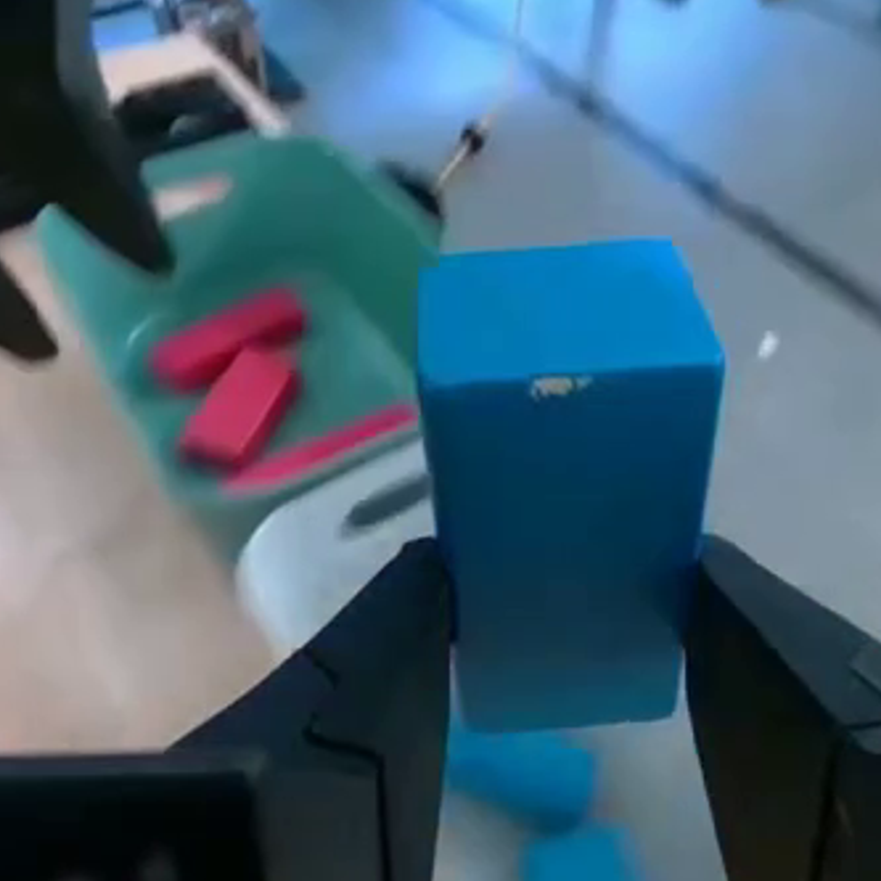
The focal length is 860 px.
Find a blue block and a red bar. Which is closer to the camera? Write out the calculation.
Blue block: at (570, 345), depth: about 8.3 cm
Red bar: at (263, 321), depth: about 42.8 cm
Comparison: 8.3 < 42.8
Answer: blue block
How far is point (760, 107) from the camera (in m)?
2.377
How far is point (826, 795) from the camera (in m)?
0.064
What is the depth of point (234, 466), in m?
0.372
